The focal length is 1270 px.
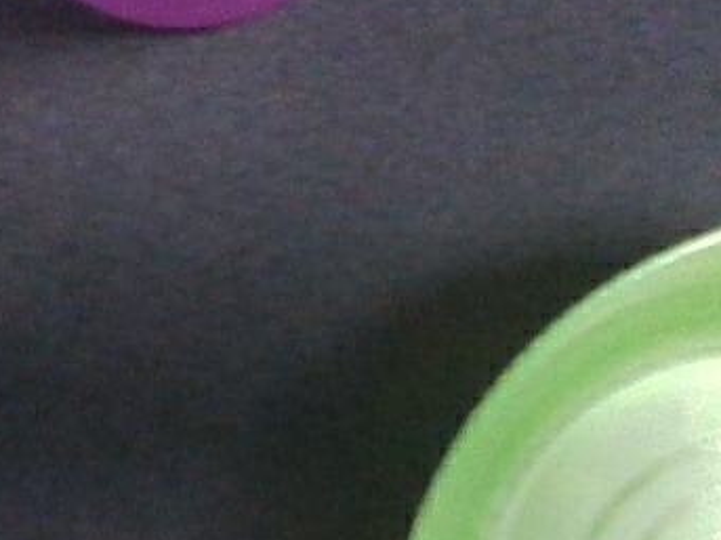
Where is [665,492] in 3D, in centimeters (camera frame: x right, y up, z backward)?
(4.6, -3.4, -19.6)

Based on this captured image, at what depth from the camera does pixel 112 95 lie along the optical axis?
0.199m

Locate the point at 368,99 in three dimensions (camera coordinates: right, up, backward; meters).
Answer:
(0.001, 0.026, -0.200)

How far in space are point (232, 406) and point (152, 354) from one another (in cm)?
1.5

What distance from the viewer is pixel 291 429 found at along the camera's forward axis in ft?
0.646

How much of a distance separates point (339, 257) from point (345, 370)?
18mm

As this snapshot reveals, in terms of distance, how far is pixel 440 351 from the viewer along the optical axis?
19.8 centimetres

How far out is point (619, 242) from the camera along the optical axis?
20.0cm

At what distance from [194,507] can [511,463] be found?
0.049 meters

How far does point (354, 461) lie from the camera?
19.7 cm

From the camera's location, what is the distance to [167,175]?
198 millimetres

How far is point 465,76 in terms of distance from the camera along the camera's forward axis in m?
0.201

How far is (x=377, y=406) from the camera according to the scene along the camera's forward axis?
19.7 centimetres

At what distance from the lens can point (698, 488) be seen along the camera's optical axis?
0.196 metres

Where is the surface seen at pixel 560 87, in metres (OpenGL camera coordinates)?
(0.031, 0.028, -0.201)

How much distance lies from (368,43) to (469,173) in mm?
25

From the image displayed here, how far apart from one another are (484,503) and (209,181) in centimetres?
6.5
